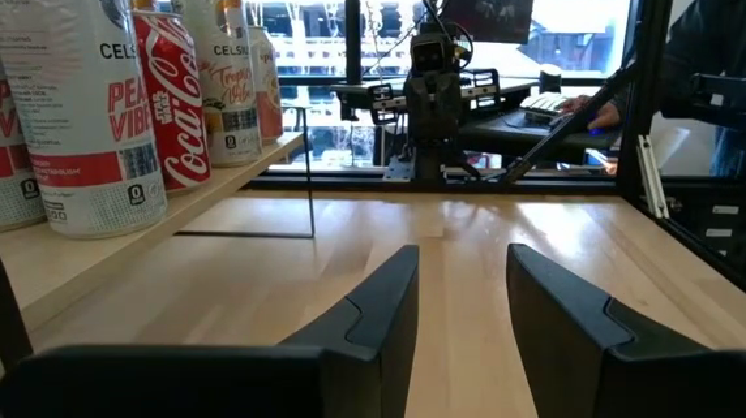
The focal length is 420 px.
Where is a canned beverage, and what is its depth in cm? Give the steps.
Position in the image: (163, 39)
Endpoints: (160, 13), (192, 188)
Span in the image = sqrt((192 - 160)**2 + (188 - 13)**2) = 178 px
True span ~ 11.7 cm
Distance = focal length * true span / span in the image = 420 * 11.7 / 178 = 27.6 cm
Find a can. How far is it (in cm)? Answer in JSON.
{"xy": [68, 38], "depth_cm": 19.8}
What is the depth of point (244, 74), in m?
0.364
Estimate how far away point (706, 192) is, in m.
0.750
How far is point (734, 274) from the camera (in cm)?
48.9
